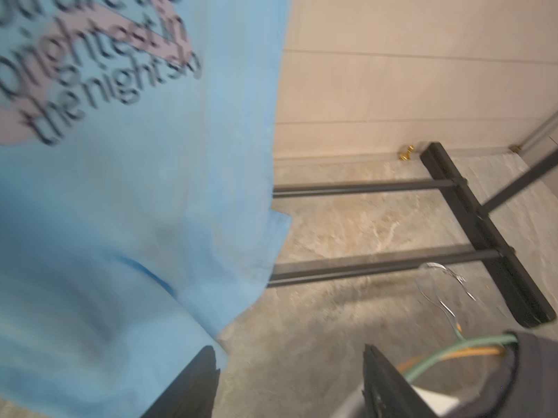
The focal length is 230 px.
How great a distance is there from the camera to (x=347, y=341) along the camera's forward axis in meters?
0.326

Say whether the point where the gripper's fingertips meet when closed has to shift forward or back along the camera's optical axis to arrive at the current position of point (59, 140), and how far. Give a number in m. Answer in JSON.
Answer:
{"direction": "forward", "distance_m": 0.086}

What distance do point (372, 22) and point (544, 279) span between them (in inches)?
20.85

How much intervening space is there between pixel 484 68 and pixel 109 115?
60.4 cm

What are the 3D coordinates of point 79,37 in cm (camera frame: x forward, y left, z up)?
(16.8, 13.2, 10.7)

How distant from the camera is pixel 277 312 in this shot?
34.0 centimetres

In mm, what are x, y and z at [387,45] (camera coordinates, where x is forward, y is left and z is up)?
(382, -178, 249)

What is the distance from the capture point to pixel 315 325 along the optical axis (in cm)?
33.4

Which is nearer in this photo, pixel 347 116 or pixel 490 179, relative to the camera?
pixel 347 116

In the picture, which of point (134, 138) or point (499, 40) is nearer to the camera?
point (134, 138)

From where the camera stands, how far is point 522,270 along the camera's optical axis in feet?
1.205

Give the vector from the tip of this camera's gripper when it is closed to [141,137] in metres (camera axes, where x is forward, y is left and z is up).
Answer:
(0.126, 0.127, 0.114)

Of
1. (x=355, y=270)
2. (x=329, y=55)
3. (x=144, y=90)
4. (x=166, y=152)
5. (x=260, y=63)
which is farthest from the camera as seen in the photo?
(x=329, y=55)

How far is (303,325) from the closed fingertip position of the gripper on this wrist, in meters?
0.264

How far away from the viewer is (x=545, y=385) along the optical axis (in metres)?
0.201

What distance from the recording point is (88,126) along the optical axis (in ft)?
0.617

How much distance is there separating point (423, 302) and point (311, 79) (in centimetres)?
39.8

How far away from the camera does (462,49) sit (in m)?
0.403

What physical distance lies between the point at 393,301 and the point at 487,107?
0.476 metres

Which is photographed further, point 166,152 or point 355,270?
point 355,270

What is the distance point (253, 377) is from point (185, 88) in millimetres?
321

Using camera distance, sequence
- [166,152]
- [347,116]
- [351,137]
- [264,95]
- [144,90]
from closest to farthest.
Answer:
1. [144,90]
2. [166,152]
3. [264,95]
4. [347,116]
5. [351,137]

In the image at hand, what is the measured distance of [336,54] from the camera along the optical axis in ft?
1.257

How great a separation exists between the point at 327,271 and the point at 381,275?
0.107m

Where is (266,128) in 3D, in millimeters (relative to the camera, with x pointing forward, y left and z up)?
(317, 16, 100)

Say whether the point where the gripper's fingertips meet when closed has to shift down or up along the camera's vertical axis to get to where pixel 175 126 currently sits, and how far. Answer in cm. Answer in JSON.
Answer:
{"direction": "up", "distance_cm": 12.9}

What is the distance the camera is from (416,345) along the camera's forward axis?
33.1cm
